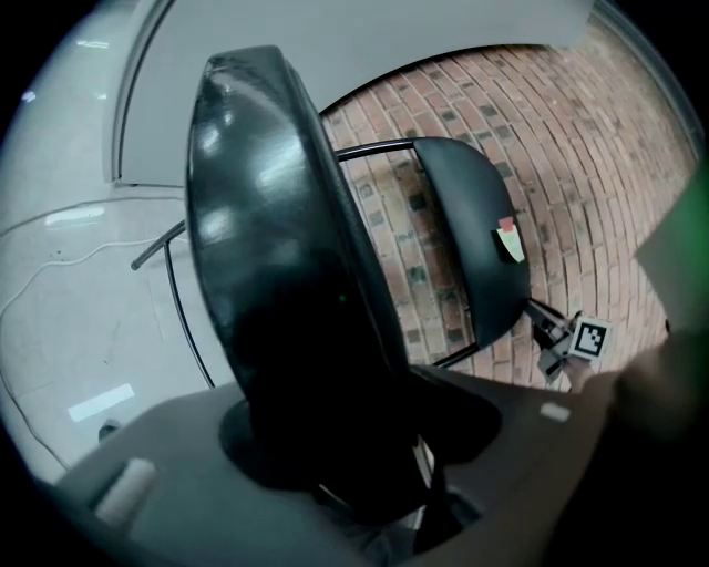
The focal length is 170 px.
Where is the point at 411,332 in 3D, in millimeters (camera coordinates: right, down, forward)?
(155, 143, 453)

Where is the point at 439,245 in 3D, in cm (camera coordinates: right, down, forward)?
(20.2, -9.3, 38.3)

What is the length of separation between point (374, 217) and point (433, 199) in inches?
6.29

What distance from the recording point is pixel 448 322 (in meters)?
0.404

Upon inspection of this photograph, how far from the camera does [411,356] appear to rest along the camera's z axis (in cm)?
46.6

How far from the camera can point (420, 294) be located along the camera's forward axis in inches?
16.70

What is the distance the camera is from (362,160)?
0.419 metres

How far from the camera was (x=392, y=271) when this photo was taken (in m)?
0.447

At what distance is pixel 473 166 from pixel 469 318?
1.184ft

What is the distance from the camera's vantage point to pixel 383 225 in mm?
434

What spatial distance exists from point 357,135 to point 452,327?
61.8cm

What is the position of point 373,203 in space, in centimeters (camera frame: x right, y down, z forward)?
(4.6, -22.0, 43.3)

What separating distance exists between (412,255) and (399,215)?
110 mm

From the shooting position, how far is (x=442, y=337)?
0.416 metres

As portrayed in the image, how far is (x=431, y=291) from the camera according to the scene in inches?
16.18

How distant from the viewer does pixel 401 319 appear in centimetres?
46.0
